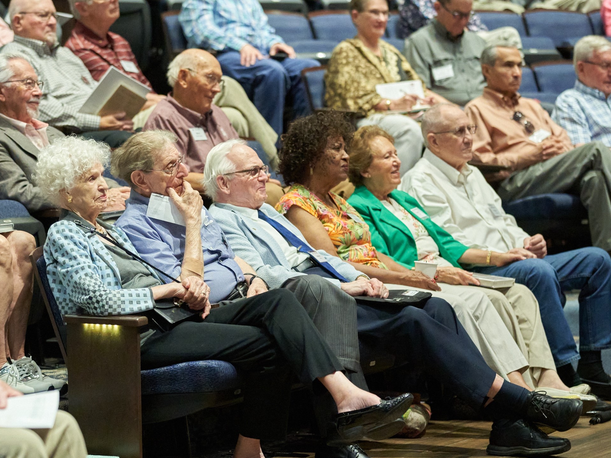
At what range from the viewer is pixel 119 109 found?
25.3 feet

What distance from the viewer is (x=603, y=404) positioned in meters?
6.54

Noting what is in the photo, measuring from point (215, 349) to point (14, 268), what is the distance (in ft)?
2.79

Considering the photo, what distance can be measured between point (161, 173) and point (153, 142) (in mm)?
103

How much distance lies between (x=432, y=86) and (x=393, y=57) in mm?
574

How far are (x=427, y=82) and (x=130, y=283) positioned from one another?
535cm

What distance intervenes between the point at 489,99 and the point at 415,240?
7.49 feet

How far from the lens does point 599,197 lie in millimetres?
8376

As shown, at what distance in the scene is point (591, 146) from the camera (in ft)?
27.9

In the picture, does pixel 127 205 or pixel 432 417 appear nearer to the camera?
pixel 127 205

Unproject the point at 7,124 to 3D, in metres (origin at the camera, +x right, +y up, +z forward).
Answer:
(-1.03, 0.36, 6.57)

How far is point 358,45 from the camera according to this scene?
9.44m

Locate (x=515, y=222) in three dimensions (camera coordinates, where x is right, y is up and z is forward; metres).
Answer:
(0.89, 0.03, 8.05)

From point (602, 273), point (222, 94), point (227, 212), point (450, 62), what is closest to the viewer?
point (227, 212)

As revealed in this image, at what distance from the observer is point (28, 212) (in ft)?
20.1

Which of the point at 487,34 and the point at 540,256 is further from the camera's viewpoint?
the point at 487,34

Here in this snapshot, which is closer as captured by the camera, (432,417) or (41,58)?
(432,417)

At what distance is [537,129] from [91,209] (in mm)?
4302

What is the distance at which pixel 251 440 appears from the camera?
498 centimetres

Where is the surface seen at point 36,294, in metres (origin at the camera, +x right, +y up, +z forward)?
(-0.81, -0.20, 5.73)

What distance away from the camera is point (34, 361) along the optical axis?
18.5ft

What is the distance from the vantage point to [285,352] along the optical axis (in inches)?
191

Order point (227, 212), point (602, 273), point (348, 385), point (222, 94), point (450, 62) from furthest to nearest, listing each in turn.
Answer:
1. point (450, 62)
2. point (222, 94)
3. point (602, 273)
4. point (227, 212)
5. point (348, 385)
